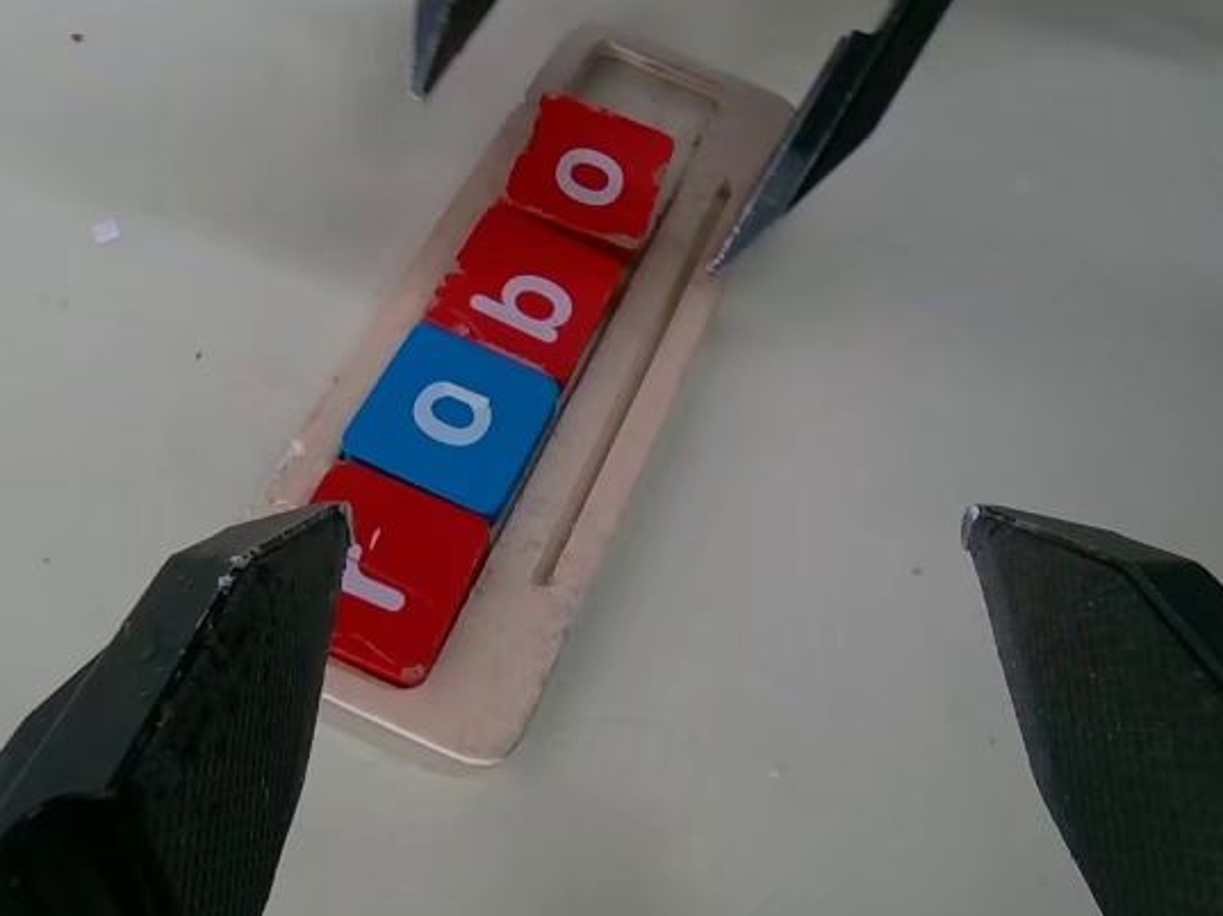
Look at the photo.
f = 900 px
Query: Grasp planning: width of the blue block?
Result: 32 mm
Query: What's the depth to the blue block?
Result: 165 mm
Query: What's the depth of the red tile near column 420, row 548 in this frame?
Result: 155 mm
